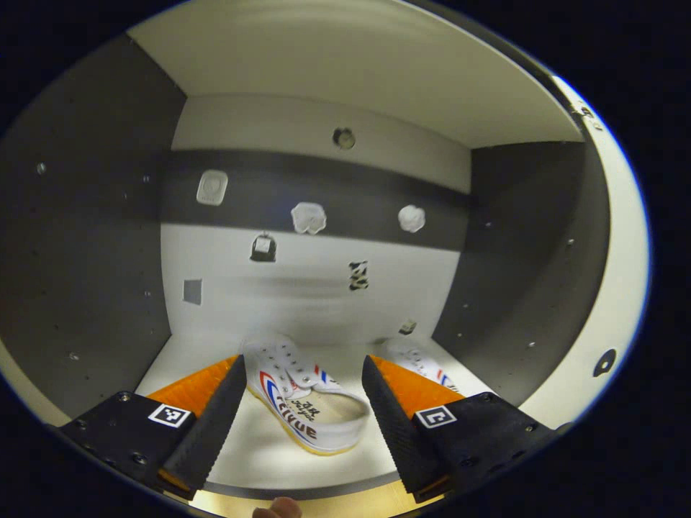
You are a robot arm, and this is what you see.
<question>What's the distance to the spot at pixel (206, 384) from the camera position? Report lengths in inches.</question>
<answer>3.5 in</answer>
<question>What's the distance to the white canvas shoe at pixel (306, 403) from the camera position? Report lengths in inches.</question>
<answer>7.5 in</answer>
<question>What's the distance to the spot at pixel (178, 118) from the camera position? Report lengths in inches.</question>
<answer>7.6 in</answer>
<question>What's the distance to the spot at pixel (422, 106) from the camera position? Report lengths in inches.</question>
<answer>9.5 in</answer>
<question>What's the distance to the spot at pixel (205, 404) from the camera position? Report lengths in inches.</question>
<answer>2.8 in</answer>
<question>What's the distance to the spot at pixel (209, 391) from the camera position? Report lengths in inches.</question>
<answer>3.3 in</answer>
